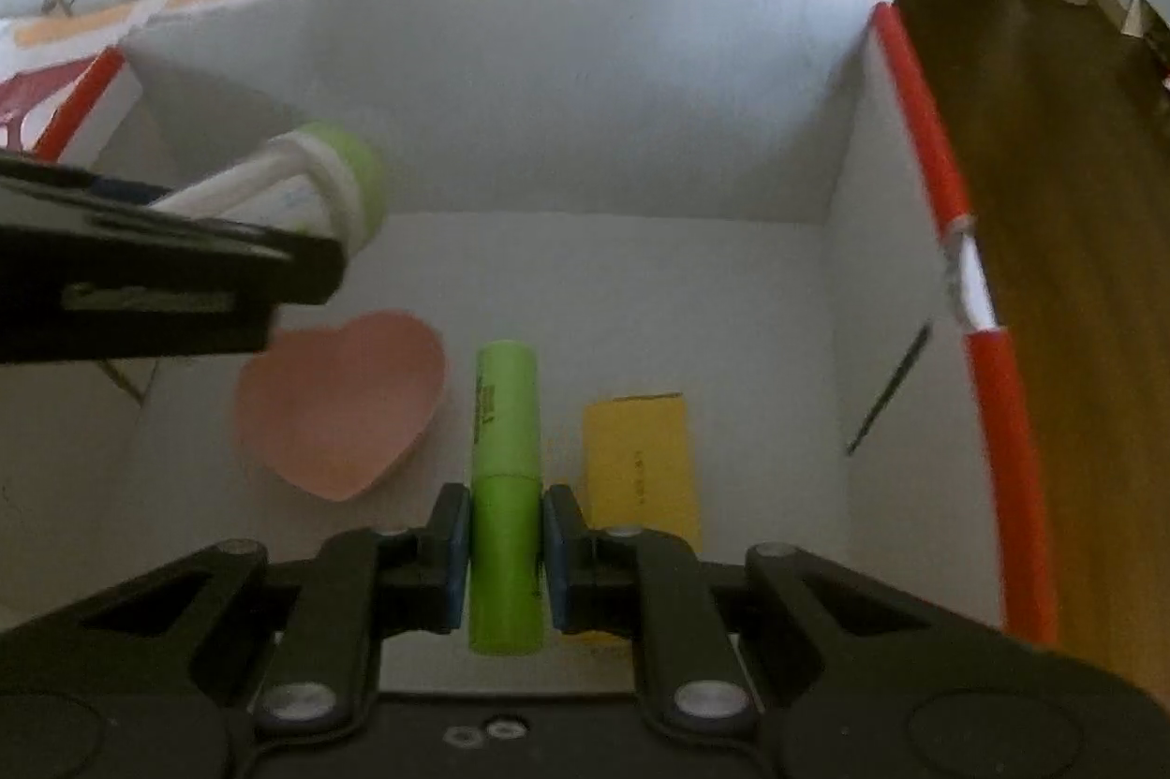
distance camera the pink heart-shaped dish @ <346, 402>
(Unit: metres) 0.219 metres
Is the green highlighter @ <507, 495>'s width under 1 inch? Yes
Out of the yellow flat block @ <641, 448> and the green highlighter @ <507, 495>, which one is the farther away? The yellow flat block
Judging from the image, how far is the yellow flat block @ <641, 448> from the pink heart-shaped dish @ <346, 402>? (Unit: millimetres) 94 millimetres
